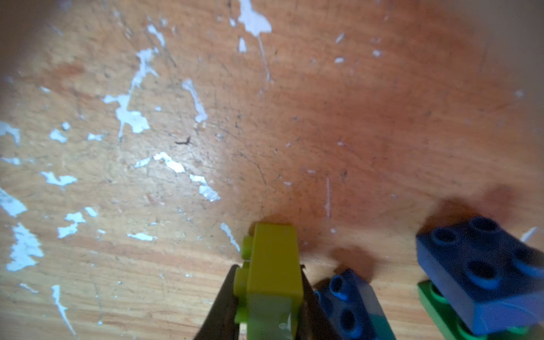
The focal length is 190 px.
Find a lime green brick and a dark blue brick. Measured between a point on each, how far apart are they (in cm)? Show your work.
Lime green brick: at (272, 279), depth ≈ 7.1 cm
Dark blue brick: at (482, 271), depth ≈ 7.6 cm
Offset across the image ≈ 8.4 cm
Depth offset = 7.6 - 7.1 = 0.5 cm
Distance = sqrt(offset across the image^2 + depth offset^2) = sqrt(8.4^2 + 0.5^2) = 8.4 cm
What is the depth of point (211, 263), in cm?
10.6
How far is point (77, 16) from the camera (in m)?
0.06
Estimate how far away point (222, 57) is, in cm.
6.7
